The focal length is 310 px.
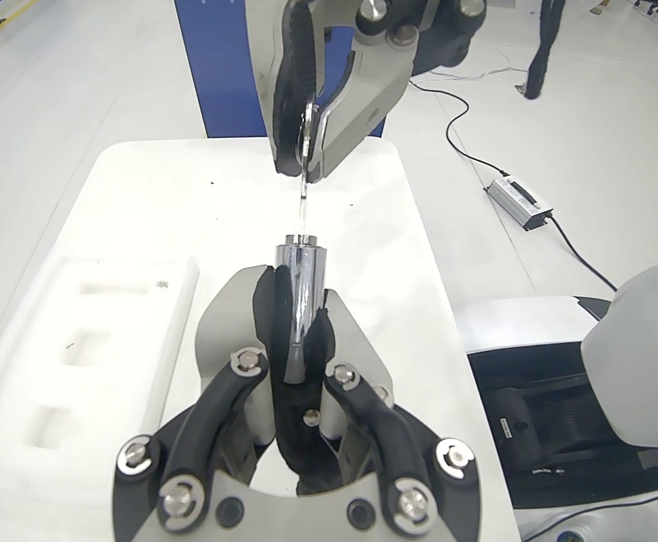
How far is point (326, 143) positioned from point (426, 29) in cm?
5.4

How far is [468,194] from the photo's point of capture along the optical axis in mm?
1565

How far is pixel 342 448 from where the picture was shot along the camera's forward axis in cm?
8.4

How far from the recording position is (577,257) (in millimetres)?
1393

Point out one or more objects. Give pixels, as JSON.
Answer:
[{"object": "key", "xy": [303, 200]}, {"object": "chrome cable-lock cylinder", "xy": [300, 261]}]

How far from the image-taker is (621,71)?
2.688m

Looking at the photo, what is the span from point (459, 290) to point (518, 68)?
87.69 inches

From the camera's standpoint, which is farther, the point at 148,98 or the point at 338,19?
the point at 148,98

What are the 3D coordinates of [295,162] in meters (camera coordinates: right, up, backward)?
(-0.012, 0.038, -0.111)

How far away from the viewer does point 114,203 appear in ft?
1.660

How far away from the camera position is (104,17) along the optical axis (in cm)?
263.4

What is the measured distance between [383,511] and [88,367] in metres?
0.391

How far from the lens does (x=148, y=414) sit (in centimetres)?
29.2

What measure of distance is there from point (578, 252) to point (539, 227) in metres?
0.189

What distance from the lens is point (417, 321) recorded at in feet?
1.394

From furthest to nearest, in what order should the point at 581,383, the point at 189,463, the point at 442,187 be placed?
the point at 442,187 → the point at 581,383 → the point at 189,463

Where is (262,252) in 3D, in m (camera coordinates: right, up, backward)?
(-0.102, 0.028, -0.473)

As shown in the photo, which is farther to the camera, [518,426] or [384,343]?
[518,426]
